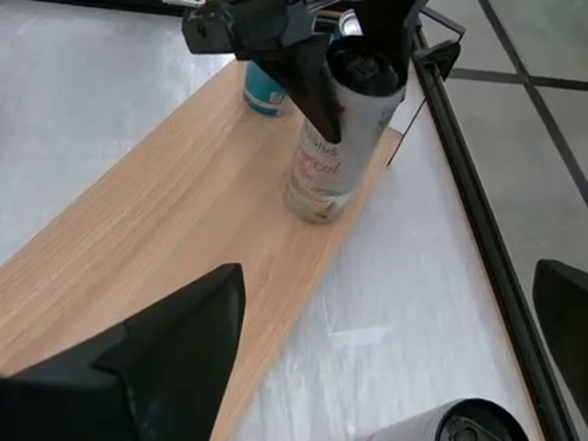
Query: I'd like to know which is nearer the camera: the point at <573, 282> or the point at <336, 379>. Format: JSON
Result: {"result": "point at <573, 282>"}
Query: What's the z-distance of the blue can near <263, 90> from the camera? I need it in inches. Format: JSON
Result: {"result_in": 16.4}
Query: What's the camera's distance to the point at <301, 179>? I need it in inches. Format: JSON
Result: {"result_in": 14.0}
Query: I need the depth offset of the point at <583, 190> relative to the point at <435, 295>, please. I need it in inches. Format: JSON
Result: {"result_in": 57.3}
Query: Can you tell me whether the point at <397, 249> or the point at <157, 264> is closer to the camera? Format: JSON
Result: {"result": "point at <157, 264>"}
